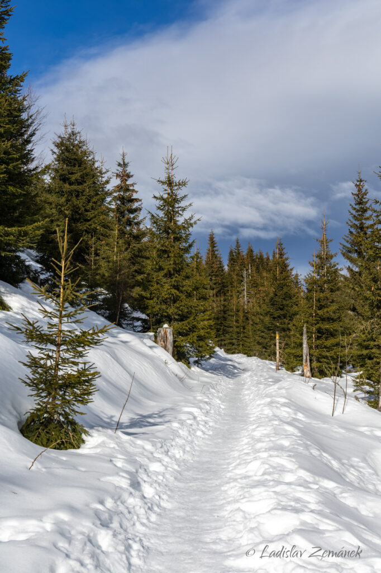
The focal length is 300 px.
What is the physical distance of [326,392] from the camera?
1445cm

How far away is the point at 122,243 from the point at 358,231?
20177 mm

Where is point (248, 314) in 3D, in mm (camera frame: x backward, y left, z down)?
(-44156, -8567, 4058)

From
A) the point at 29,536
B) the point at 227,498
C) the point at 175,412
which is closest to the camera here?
the point at 29,536

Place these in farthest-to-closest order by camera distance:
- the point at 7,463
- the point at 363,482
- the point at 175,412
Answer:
the point at 175,412
the point at 363,482
the point at 7,463

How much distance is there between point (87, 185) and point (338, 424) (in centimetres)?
1863

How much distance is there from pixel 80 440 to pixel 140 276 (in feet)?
47.1

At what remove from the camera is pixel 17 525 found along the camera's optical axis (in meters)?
2.84

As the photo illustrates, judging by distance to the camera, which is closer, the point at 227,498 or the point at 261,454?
the point at 227,498

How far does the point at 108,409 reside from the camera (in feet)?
25.7

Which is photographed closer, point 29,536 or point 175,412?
point 29,536

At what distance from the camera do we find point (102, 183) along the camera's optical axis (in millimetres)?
20453

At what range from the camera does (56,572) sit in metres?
2.53

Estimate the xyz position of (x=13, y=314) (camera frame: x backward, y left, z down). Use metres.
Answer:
(-9.66, 5.67, 0.91)

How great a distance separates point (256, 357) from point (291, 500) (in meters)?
30.0

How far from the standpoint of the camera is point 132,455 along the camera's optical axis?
5.54 metres

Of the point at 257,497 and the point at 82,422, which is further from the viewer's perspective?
the point at 82,422

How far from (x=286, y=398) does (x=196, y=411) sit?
13.6ft

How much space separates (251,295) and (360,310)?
4167 centimetres

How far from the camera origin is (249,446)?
6.81 metres

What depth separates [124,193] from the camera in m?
24.7

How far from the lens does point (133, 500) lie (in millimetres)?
4203

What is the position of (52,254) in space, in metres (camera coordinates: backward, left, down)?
(-15.55, 7.15, -1.63)
